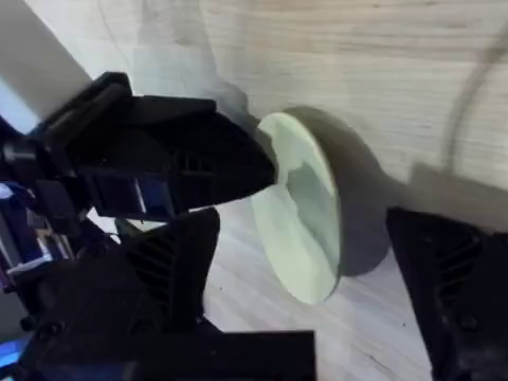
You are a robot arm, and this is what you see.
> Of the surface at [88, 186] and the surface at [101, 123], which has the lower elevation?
the surface at [101, 123]
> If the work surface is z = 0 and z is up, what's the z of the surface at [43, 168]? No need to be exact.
122 mm
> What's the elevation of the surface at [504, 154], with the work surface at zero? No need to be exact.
0 mm
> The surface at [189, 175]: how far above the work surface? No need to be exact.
65 mm
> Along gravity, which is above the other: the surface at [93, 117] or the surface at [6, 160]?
the surface at [6, 160]
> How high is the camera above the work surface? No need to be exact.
159 mm
